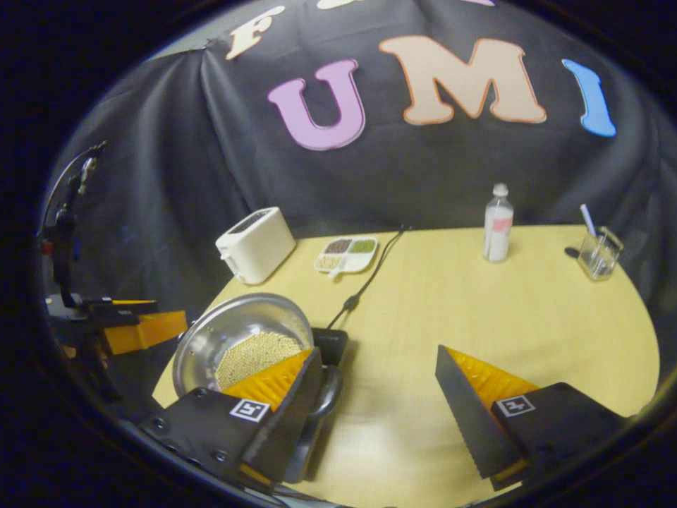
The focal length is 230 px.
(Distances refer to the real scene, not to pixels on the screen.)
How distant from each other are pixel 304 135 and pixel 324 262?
1.336 ft

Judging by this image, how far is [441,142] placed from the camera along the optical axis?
45.4 cm

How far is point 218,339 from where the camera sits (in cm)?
33.6

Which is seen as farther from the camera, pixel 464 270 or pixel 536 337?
pixel 464 270

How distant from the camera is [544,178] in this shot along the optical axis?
1.260ft

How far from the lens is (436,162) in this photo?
499 millimetres

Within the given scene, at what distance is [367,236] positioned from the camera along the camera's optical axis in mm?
716

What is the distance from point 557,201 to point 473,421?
2.310 ft

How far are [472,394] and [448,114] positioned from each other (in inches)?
22.90

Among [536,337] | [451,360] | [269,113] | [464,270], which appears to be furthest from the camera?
[269,113]

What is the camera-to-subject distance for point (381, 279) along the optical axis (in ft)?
1.701

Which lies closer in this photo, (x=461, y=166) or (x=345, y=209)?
(x=461, y=166)

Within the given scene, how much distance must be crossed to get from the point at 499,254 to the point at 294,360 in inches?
19.26

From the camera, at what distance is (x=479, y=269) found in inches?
17.43

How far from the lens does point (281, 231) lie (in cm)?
67.8

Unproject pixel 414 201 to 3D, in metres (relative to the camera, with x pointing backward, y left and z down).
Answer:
(-0.600, -0.209, -0.170)

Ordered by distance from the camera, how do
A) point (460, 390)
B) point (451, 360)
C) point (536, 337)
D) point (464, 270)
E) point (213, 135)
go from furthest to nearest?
point (213, 135) > point (464, 270) > point (536, 337) > point (451, 360) > point (460, 390)

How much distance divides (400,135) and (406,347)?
0.538 m

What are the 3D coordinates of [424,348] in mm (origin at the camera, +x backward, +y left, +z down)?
(-332, -140, 181)

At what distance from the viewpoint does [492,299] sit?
362 millimetres

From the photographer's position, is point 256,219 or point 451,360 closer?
point 451,360

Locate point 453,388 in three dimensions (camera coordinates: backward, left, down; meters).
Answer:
(-0.095, -0.061, 0.087)

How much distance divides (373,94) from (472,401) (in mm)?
619
